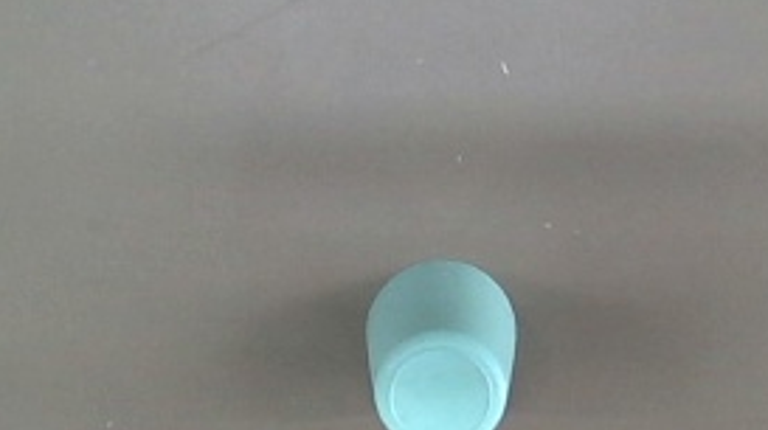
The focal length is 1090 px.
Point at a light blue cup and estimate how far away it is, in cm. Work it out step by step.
Location: (443, 318)
Endpoints: (369, 358), (513, 358)
Size in the image = 513 - 369 = 144 px
Actual size ~ 6.3 cm
Depth = focal length * actual size / size in the image = 1090 * 6.3 / 144 = 47.7 cm
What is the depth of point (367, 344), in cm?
52.7
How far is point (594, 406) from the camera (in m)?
0.553
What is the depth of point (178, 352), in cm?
54.6
